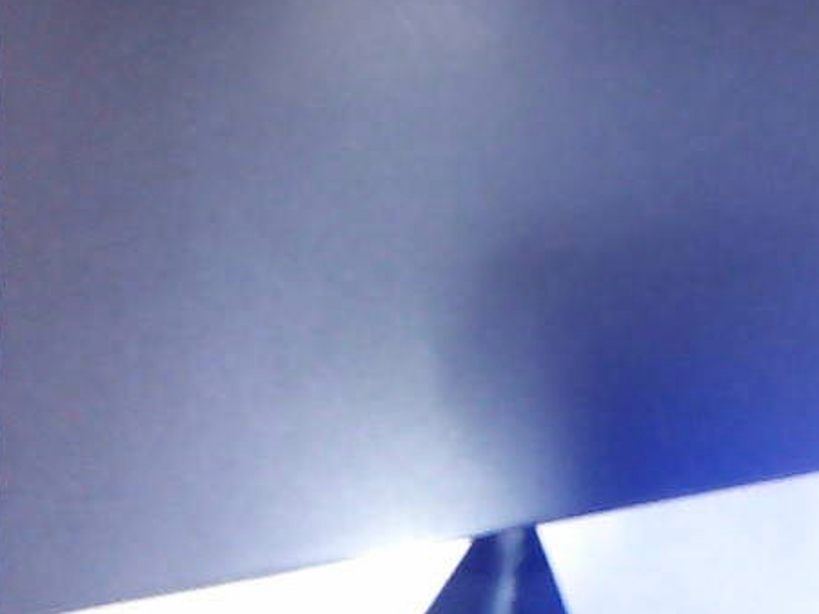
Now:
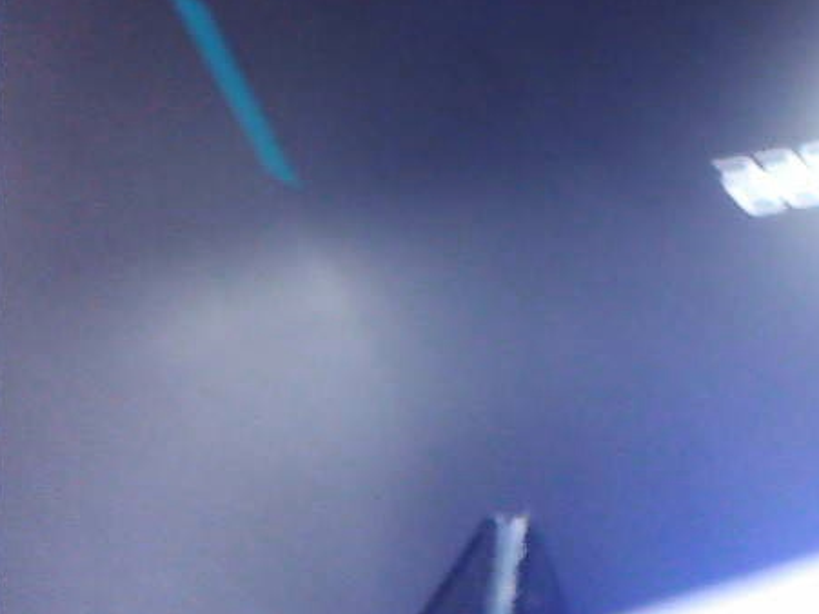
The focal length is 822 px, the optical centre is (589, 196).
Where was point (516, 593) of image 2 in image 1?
on the gripper
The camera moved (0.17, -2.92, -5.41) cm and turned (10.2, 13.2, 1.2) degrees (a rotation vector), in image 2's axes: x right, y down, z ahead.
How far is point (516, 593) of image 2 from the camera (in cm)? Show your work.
In image 1: it moves with the camera, so can't triangulate
Depth: about 7.8 cm
